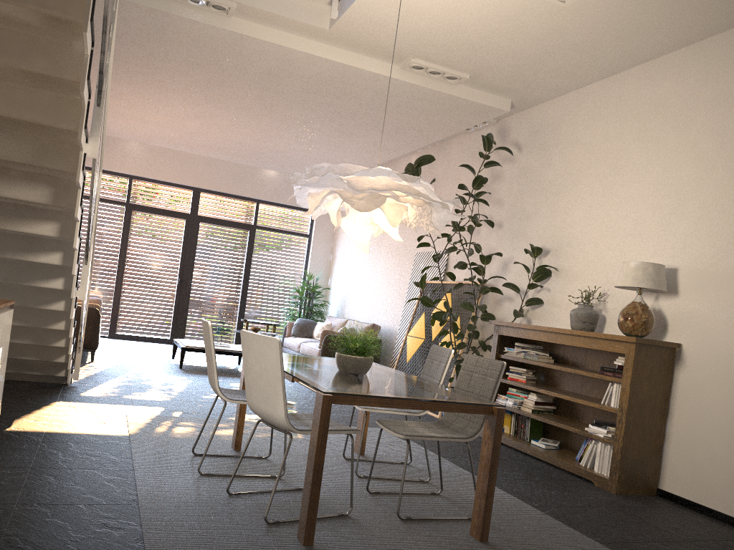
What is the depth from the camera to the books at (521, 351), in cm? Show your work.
Edge pixels: (504, 351), (541, 351)
Real size parallel to the image plane: about 36.5 cm
Size in pixels = 541 - 504 = 37 px
Focal length: about 630 px
Depth = focal length * real size / size in pixels = 630 * 36.5 / 37 = 621.5 cm
